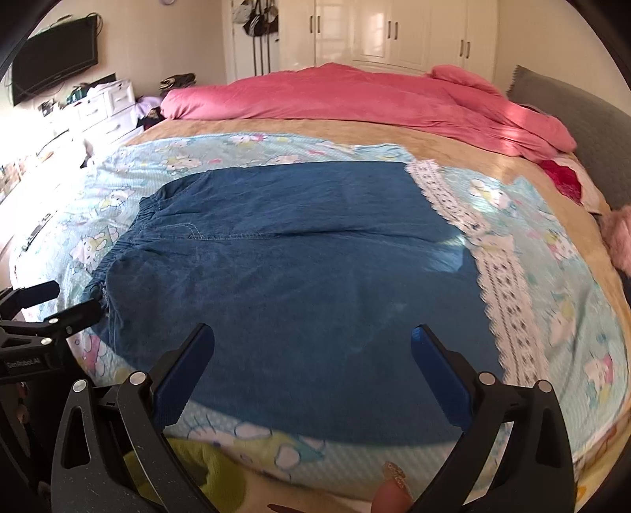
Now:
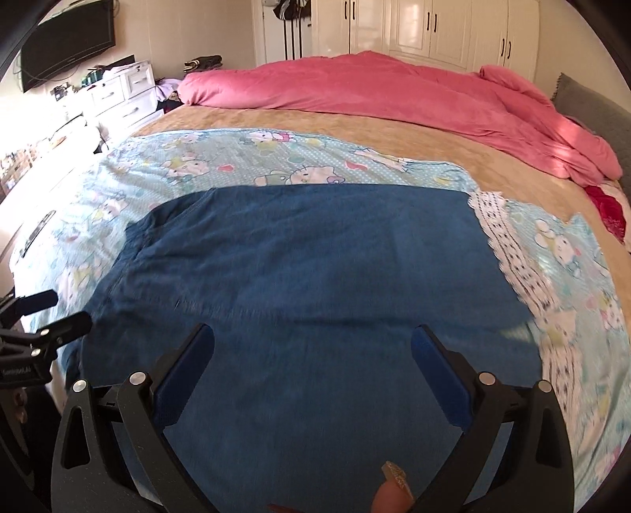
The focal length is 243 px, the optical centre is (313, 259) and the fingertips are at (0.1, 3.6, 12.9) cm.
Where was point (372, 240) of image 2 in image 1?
[327, 192]
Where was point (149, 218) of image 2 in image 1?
[160, 192]
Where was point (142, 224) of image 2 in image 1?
[154, 197]
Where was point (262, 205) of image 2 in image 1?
[247, 179]
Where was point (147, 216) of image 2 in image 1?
[158, 191]
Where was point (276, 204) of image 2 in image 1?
[257, 178]
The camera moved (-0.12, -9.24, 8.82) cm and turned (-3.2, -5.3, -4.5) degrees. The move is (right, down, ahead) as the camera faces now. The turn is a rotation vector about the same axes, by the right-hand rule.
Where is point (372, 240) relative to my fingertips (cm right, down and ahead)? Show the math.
Match in image 1: (327, 192)
Lens distortion: small
With the camera's turn undone = (327, 192) rotated by (3.2, 5.3, 4.5) degrees = (356, 179)
Parallax in y = 179 - 240 = -61 px
Pixels from centre = 179 - 259 = -80 px
Depth = (focal length * move down - pixels from centre * move ahead) / parallax = (243 * (-9.24) - (-80) * 8.82) / (-61) = (-2245.32 - (-705.6)) / (-61) = -1539.72 / (-61) = 25.2 cm
Right of the camera: about 6.3 cm
Down from the camera: about -2.1 cm
Offset = (right, down, depth) - fingertips = (6.3, -2.1, 25.2) - (0.1, 3.6, 12.9) = (6.2, -5.7, 12.3) cm
Is that point where the fingertips would close? no
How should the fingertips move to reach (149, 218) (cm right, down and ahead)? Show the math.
Match in image 1: (160, 192)
Lens distortion: too large to triangulate
Depth by eye: about 24.8 cm
Right of the camera: about -20.4 cm
Down from the camera: about -5.2 cm
Offset = (right, down, depth) - fingertips = (-20.4, -5.2, 24.8) - (0.1, 3.6, 12.9) = (-20.5, -8.8, 11.9) cm
Is that point where the fingertips would close? no
